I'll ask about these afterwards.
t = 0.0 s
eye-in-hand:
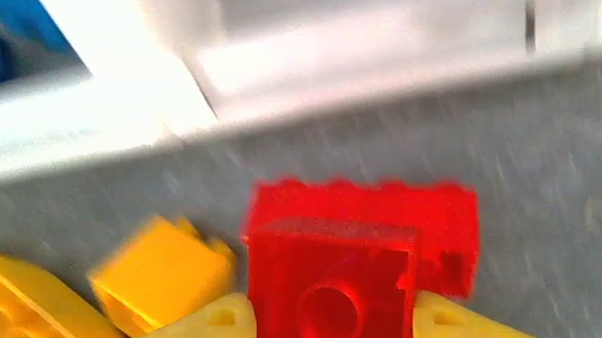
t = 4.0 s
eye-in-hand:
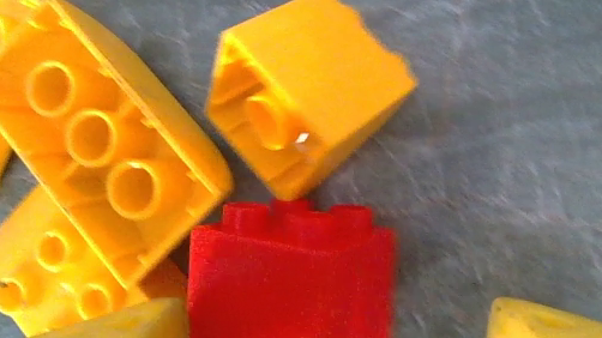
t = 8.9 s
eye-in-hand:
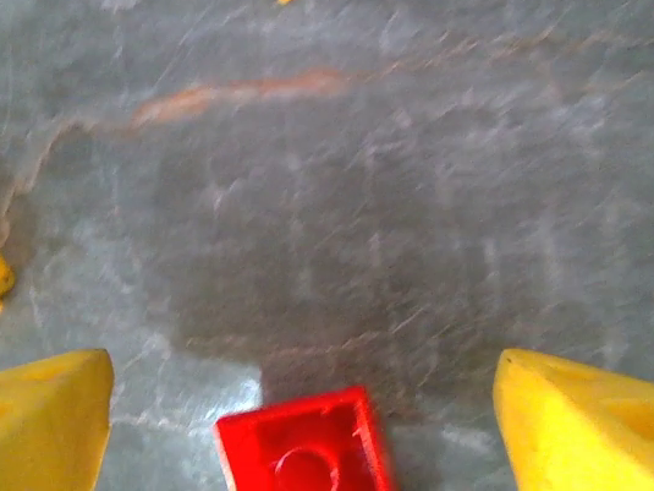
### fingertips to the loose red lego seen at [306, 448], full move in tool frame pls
0.000 m right, 0.020 m down and 0.002 m back.

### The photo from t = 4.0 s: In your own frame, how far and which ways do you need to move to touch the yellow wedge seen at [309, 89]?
The fingertips need to go 0.006 m left, 0.041 m up and 0.021 m forward.

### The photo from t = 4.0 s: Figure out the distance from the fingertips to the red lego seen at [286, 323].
Close to 0.013 m.

